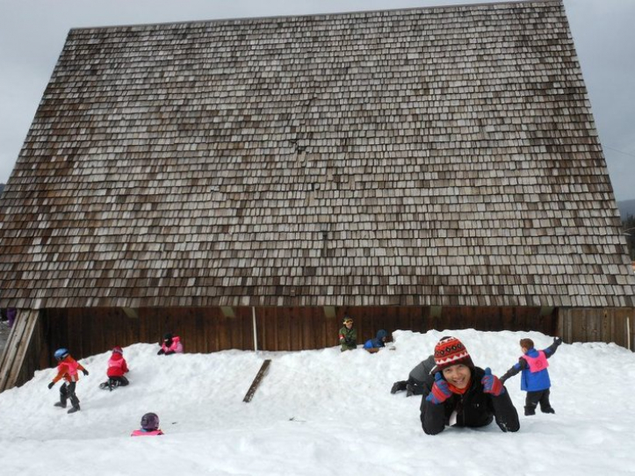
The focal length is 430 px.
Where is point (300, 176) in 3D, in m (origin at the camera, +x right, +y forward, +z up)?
(-0.41, 10.48, 1.49)

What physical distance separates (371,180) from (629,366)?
6255mm

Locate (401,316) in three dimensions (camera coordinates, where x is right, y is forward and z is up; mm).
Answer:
(1898, 9631, -1770)

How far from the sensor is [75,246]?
10123 millimetres

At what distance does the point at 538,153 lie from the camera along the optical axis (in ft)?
33.3

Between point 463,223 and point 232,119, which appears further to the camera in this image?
point 232,119

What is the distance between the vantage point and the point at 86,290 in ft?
31.5

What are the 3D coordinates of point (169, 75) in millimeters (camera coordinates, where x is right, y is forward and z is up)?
(-4254, 12287, 4668)

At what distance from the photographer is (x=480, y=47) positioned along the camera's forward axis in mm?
11634

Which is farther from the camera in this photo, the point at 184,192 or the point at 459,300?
the point at 184,192

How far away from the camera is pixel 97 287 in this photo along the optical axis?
962cm

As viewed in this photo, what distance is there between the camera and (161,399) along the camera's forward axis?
319 inches

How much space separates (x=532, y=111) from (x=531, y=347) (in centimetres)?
718

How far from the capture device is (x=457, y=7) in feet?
40.6

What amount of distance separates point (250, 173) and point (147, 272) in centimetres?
339

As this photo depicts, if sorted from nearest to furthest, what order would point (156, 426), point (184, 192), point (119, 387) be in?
point (156, 426) → point (119, 387) → point (184, 192)

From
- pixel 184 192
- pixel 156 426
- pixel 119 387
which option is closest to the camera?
pixel 156 426

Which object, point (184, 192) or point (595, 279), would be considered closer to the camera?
point (595, 279)

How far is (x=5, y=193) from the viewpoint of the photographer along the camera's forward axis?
35.5ft

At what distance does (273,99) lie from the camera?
11615 millimetres

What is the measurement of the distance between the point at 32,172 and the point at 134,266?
4177 millimetres

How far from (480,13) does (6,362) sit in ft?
48.9

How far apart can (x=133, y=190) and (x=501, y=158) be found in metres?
9.02
